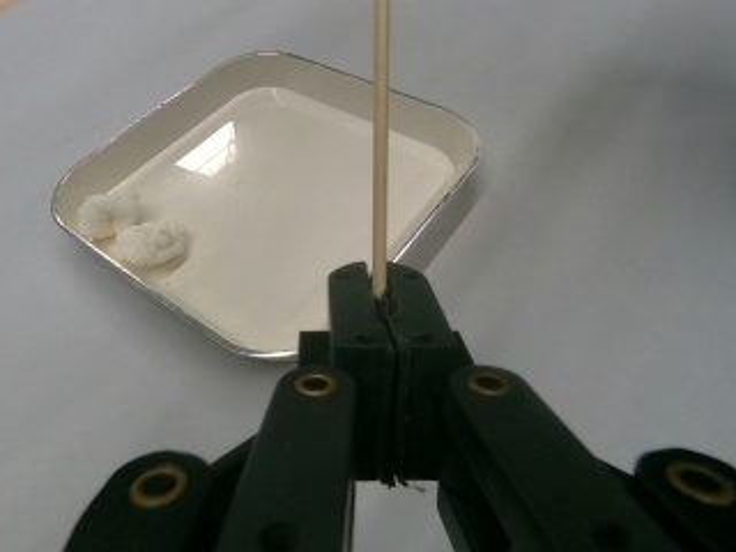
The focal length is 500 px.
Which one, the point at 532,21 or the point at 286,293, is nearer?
the point at 286,293

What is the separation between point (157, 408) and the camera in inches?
6.66

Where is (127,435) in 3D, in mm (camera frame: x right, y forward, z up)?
(-82, 163, -55)

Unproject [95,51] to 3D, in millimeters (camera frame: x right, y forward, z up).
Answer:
(-178, 309, 147)

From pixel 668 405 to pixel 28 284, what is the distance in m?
0.248

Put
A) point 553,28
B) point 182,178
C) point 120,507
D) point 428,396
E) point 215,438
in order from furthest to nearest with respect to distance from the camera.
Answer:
point 553,28, point 182,178, point 215,438, point 428,396, point 120,507

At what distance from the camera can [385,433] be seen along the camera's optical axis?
0.079m

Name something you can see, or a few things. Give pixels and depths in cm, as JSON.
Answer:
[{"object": "tray", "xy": [277, 215], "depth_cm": 22.2}]

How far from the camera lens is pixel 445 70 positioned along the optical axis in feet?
0.952

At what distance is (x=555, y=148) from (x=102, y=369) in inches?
8.80

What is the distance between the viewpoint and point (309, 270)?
204 mm

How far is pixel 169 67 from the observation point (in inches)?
11.66

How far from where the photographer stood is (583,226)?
0.719ft

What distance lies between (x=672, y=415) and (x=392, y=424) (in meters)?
0.133

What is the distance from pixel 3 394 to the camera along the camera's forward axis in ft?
0.561

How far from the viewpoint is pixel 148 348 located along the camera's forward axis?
0.183 metres

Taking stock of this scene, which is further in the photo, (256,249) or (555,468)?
(256,249)

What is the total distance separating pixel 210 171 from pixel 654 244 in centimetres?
19.9
